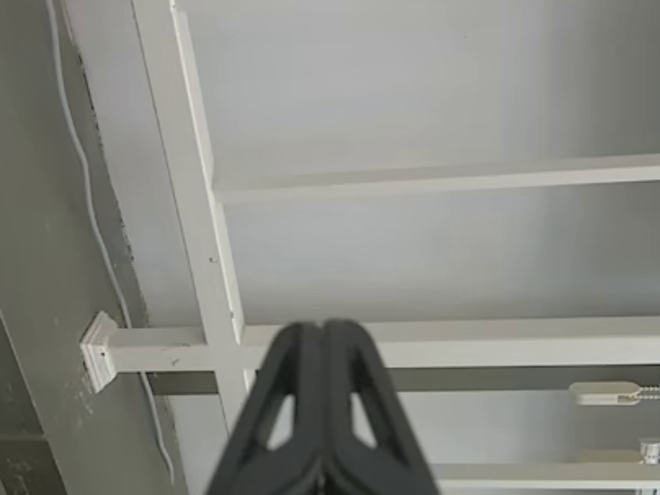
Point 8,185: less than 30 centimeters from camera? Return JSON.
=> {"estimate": false}
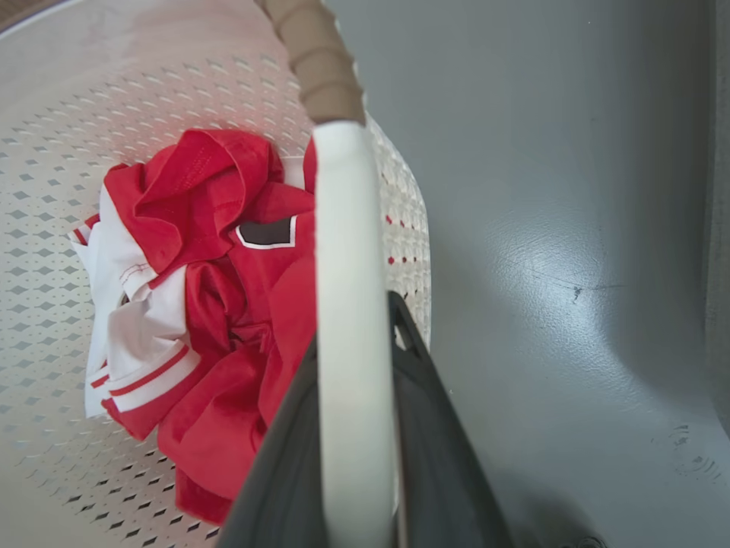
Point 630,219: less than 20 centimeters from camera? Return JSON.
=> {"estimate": false}
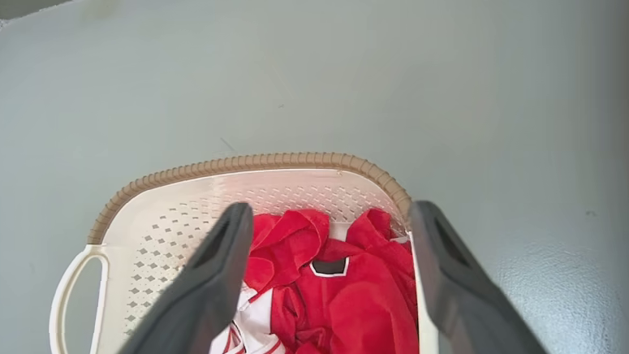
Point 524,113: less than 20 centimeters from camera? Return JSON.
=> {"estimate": false}
